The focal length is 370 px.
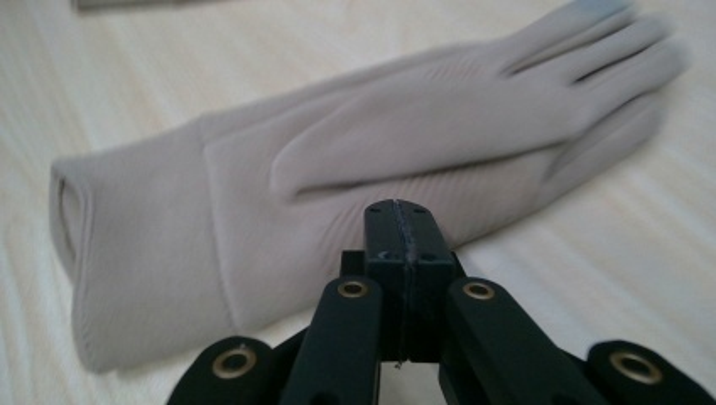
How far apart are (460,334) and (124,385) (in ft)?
0.280

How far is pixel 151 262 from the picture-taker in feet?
0.348

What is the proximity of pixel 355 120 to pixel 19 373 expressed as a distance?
138 millimetres

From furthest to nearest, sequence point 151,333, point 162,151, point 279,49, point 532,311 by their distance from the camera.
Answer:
point 279,49 → point 162,151 → point 532,311 → point 151,333

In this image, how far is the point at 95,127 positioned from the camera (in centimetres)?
16.2

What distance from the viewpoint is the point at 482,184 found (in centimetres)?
11.4

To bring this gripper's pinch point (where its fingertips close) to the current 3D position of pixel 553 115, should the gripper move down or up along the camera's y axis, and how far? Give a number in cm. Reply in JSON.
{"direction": "up", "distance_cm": 3.7}

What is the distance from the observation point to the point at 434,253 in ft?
0.247

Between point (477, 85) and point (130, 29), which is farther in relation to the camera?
point (130, 29)

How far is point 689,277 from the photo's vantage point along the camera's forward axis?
11.6 cm

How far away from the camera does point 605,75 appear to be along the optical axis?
0.143 meters

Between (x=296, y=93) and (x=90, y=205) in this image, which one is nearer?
(x=90, y=205)

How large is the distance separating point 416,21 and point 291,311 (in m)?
0.149

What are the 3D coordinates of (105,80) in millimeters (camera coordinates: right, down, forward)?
(-121, -59, 175)

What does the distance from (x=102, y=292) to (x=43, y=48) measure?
0.170 meters

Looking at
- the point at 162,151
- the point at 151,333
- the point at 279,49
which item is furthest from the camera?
the point at 279,49

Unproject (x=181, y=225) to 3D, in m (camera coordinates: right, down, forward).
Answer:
(-0.056, 0.007, 0.116)

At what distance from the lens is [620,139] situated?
12.5 cm

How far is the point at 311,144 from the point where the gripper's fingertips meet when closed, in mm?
41

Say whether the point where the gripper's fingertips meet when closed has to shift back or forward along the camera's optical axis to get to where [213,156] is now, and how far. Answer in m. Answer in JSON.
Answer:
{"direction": "forward", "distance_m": 0.025}

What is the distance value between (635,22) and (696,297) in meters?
0.117

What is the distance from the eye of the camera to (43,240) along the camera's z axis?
0.423 ft

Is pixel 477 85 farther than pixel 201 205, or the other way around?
pixel 477 85

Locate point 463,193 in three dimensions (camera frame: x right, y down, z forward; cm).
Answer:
(3.3, -0.3, 11.3)

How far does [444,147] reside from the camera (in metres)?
0.121

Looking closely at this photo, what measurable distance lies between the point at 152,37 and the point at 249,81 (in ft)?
0.215

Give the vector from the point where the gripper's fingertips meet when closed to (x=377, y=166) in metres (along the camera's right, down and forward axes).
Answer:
(-0.002, -0.018, 0.009)
